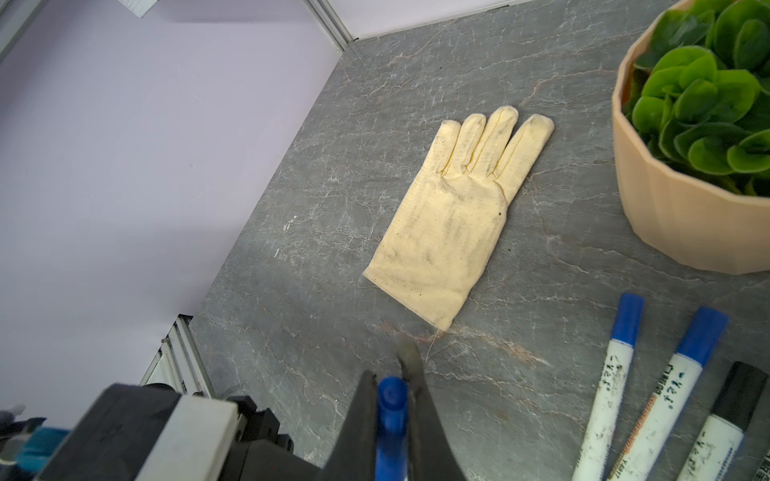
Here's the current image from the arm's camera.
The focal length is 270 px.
Toward the cream cloth glove: must the blue cap @ <632, 303> shift left or right in the frame? left
is the cream cloth glove closer to the camera than the blue cap @ <632, 303> or farther? one word please farther
